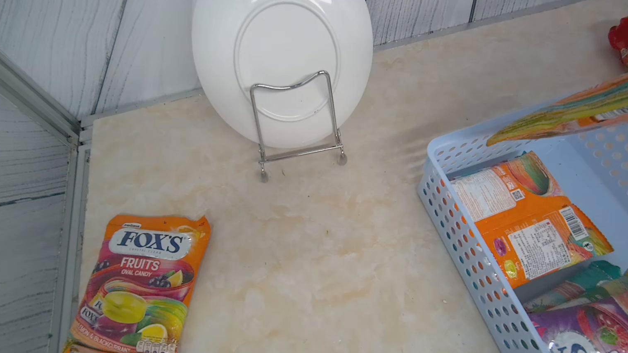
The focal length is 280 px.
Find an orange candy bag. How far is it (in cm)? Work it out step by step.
Position in the image: (129, 319)
Endpoints: (91, 275), (189, 302)
Size in pixels = sqrt((189 - 91)^2 + (302 - 275)^2) = 102 px
Actual size ≈ 11.8 cm
Depth = focal length * actual size / size in pixels = 280 * 11.8 / 102 = 32.4 cm
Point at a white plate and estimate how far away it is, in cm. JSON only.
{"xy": [281, 20], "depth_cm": 26.9}
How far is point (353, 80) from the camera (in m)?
0.320
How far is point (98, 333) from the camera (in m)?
0.294
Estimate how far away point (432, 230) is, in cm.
35.1
